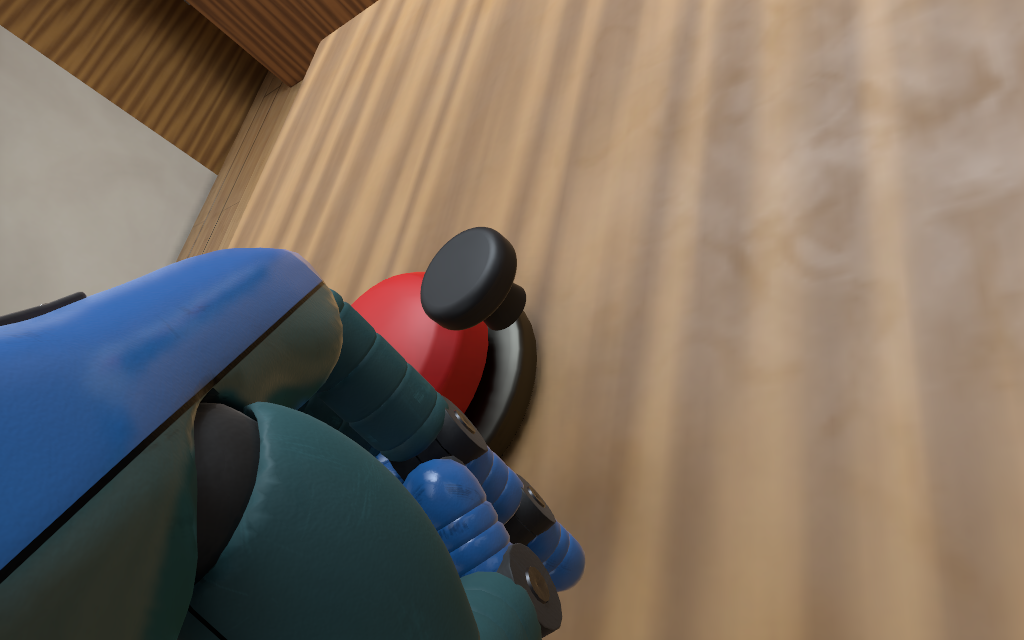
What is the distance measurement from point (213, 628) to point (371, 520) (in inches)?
0.78

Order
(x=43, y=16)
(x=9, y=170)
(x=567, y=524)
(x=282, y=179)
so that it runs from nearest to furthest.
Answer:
(x=567, y=524), (x=282, y=179), (x=9, y=170), (x=43, y=16)

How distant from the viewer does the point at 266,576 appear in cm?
7.8

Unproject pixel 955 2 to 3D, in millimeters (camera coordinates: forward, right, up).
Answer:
(260, 158, 113)

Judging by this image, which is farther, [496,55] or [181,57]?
[181,57]

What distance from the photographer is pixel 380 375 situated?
140mm

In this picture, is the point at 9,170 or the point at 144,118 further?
the point at 144,118

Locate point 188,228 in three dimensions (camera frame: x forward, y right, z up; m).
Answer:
(3.214, -1.428, 0.404)

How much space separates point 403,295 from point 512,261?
0.082 metres

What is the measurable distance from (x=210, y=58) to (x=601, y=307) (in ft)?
12.166

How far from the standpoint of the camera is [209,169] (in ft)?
10.988

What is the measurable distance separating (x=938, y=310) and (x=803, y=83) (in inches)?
4.70

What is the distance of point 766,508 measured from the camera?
21.4 cm

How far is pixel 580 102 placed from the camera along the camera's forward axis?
382 mm

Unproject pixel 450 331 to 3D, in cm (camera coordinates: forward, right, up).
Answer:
(28.4, -2.4, -0.4)

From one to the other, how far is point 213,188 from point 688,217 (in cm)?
339.3

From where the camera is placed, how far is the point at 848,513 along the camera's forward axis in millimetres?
199

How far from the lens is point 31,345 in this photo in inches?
2.74

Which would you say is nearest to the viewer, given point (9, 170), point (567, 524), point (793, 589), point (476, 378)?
point (793, 589)

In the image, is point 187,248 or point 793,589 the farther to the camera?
point 187,248

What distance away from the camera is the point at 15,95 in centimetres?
277.3

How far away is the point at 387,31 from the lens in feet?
2.051

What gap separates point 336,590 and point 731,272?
0.214m
